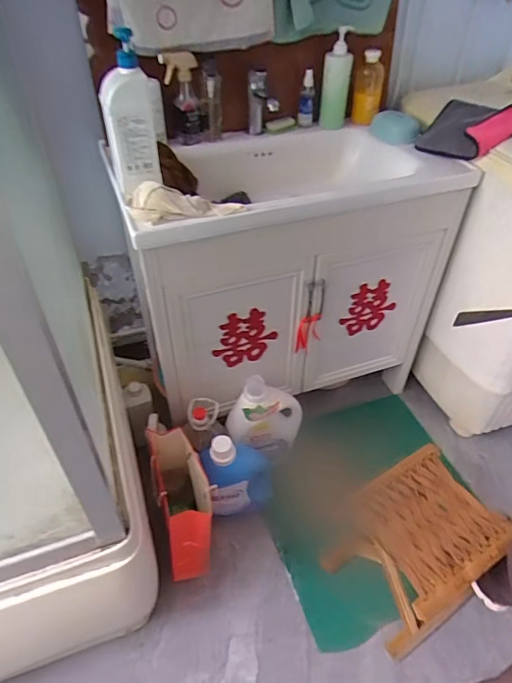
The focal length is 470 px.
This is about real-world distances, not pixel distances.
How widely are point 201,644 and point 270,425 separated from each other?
52.2 centimetres

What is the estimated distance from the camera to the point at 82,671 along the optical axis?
1009 millimetres

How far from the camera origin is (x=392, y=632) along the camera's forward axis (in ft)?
3.52

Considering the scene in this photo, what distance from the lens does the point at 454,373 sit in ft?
4.42

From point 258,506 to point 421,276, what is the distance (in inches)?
29.80

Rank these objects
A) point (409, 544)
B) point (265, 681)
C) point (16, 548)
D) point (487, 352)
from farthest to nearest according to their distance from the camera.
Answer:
point (487, 352) > point (265, 681) > point (409, 544) > point (16, 548)

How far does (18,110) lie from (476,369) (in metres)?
1.23

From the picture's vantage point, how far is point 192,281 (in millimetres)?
998

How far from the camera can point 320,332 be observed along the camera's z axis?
1.24m

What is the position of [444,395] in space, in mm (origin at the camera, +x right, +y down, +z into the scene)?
(601, 173, 1486)

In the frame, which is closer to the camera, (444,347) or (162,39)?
(162,39)

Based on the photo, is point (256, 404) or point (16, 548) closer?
point (16, 548)

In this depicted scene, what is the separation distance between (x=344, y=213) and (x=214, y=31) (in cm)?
47.1

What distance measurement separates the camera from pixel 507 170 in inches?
41.68

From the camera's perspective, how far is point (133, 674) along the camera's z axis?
1.00 m

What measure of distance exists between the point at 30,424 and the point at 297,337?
30.98 inches

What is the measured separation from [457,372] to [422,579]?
63.7 centimetres

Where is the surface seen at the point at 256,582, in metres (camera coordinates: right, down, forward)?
(0.001, 0.598, 1.155)

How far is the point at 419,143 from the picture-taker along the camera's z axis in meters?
1.16

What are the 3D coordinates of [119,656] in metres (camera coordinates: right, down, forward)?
(-0.305, 0.701, 1.037)

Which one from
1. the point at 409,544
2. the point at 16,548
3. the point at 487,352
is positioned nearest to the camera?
the point at 16,548

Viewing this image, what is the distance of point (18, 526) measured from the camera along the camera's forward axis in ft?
2.17

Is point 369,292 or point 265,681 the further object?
point 369,292
